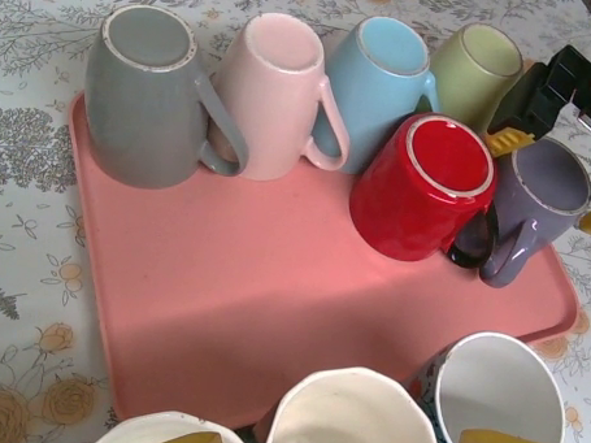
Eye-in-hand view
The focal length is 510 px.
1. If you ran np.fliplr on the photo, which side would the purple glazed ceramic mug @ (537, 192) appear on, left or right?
Left
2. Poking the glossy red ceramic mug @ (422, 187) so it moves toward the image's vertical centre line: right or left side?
Right
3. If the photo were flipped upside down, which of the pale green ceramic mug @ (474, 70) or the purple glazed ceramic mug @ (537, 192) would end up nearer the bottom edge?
The pale green ceramic mug
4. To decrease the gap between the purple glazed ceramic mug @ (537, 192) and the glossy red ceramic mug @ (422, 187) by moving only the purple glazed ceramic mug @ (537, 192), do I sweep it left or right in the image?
Left
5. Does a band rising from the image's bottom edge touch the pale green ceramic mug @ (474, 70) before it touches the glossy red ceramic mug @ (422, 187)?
No
